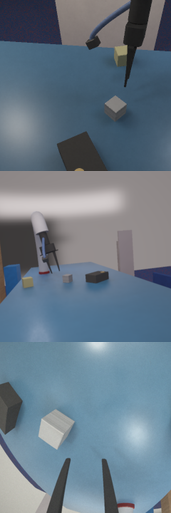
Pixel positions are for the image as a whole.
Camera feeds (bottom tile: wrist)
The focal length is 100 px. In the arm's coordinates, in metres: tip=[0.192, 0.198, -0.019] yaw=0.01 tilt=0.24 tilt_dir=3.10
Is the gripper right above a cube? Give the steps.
Cube: at (55, 428)
Going straight down, the gripper lands at: (96, 434)
Offset right in the picture ≈ -0.053 m
Offset up in the picture ≈ 0.029 m
Picture right, in the arm's axes = (cos(yaw), sin(yaw)) = (cos(0.01), sin(0.01)) = (1.000, 0.010)
Picture up, in the arm's axes = (-sin(yaw), cos(yaw)) = (-0.010, 1.000)
Move = offset right × picture right + offset up × picture up = -0.053 × (1.000, 0.010) + 0.029 × (-0.010, 1.000) = (-0.053, 0.028) m
New position = tip + move = (0.192, 0.198) + (-0.053, 0.028) = (0.139, 0.226) m
Distance to move = √((-0.053)² + 0.028²) = 0.060 m
Lined up (within 0.02 m)? 0.060 ≥ 0.02, so no
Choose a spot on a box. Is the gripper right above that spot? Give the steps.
Box: at (6, 406)
Going straight down, the gripper lands at: (96, 434)
Offset right in the picture ≈ -0.178 m
Offset up in the picture ≈ 0.063 m
Picture right, in the arm's axes = (cos(yaw), sin(yaw)) = (cos(0.01), sin(0.01)) = (1.000, 0.010)
Picture up, in the arm's axes = (-sin(yaw), cos(yaw)) = (-0.010, 1.000)
Move = offset right × picture right + offset up × picture up = -0.178 × (1.000, 0.010) + 0.063 × (-0.010, 1.000) = (-0.179, 0.061) m
New position = tip + move = (0.192, 0.198) + (-0.179, 0.061) = (0.013, 0.259) m
Distance to move = √((-0.179)² + 0.061²) = 0.189 m
Lined up (within 0.02 m)? 0.189 ≥ 0.02, so no
